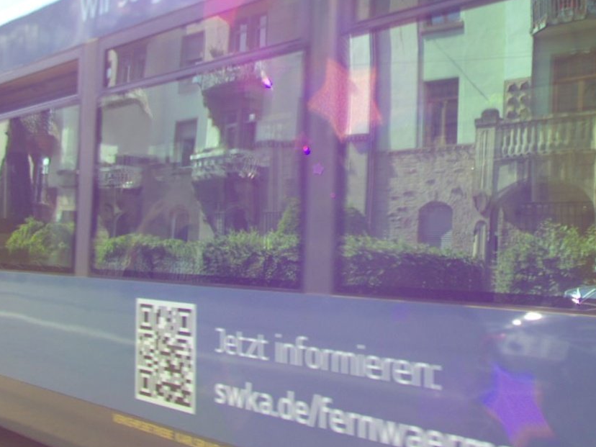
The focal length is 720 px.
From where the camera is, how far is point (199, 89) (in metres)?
6.77

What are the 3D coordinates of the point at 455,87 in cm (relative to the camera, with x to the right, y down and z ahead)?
(116, -97, 516)

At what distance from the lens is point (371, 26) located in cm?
255

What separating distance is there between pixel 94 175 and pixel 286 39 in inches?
59.5

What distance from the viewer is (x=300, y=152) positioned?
2.64 meters

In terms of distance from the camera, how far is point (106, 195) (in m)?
3.78

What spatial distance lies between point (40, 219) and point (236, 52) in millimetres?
3697

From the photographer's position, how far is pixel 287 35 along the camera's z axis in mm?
2892

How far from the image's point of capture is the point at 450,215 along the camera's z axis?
4.80 m

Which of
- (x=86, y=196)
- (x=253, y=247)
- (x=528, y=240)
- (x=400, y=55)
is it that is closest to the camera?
(x=528, y=240)

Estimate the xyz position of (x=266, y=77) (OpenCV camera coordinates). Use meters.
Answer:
(-0.25, -1.21, 6.10)

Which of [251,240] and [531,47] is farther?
[531,47]

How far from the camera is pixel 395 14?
96.9 inches

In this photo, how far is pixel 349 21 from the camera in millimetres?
2655

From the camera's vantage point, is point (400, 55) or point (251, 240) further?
point (251, 240)

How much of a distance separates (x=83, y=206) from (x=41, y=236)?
140 centimetres

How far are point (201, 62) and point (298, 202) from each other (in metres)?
0.83

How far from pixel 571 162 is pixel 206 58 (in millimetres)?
1649

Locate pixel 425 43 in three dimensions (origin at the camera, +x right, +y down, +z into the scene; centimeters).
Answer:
(45, -61, 247)

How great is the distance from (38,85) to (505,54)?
309 centimetres

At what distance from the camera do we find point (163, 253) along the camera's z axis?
11.4ft

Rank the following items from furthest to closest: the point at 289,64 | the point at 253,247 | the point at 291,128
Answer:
1. the point at 289,64
2. the point at 253,247
3. the point at 291,128

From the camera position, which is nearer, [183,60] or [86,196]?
[183,60]
